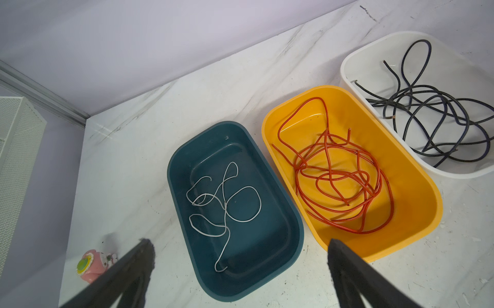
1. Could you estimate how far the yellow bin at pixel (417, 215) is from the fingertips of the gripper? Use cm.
26.9 centimeters
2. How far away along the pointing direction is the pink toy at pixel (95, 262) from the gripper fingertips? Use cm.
12.9 centimeters
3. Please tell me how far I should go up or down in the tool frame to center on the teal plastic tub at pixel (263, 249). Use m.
down 0.177 meters
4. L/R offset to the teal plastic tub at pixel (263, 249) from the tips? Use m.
right 0.037 meters
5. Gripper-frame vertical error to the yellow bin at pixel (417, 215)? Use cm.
down 8.5 centimeters
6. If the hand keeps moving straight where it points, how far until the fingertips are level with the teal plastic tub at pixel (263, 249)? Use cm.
12.7 centimeters
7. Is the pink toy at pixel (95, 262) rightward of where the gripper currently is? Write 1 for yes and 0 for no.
0
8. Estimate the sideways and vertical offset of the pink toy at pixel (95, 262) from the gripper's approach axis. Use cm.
left 25.1 centimeters; down 20.7 centimeters
